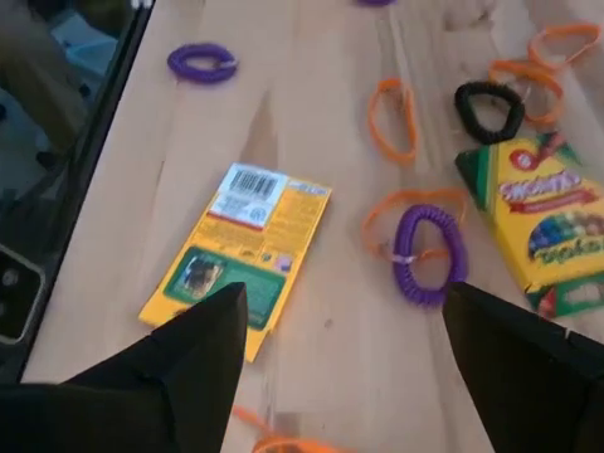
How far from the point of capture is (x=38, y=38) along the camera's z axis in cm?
100.2

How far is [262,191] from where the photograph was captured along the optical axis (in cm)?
26.0

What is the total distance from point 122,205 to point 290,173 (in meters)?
0.116

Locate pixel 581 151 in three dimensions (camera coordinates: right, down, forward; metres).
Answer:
(0.188, -0.050, 0.265)

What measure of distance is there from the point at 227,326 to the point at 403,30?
34.3 centimetres

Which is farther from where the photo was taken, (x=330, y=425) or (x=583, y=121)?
(x=583, y=121)

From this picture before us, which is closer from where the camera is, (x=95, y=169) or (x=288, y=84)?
(x=95, y=169)

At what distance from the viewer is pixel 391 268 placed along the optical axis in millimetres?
235

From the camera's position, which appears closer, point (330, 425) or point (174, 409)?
point (174, 409)

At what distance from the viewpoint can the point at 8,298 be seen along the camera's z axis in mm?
216

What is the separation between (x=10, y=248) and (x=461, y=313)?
23.6 centimetres

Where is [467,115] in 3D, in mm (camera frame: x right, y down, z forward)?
(117, -79, 283)

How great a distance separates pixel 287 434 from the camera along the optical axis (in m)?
0.196

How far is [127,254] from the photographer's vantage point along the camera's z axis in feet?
0.847

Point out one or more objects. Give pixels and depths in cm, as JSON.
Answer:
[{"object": "yellow-and-green crayon box", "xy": [239, 246], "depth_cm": 24.1}]

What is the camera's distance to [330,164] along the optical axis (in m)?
0.280

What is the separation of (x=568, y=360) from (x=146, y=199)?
0.873 feet

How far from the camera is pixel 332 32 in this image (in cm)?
35.7
